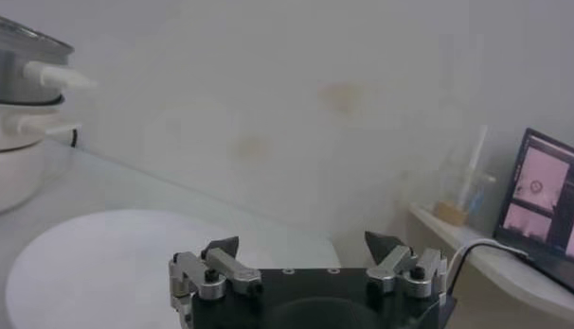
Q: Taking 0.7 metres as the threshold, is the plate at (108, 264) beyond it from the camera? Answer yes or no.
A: no
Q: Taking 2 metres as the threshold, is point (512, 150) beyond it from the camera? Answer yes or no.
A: no
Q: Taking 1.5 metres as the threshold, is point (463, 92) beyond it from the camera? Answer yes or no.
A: no
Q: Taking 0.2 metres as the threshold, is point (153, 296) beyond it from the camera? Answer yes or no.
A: yes
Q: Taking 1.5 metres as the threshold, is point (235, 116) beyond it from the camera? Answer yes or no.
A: no
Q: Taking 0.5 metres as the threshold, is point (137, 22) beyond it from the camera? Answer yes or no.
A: yes
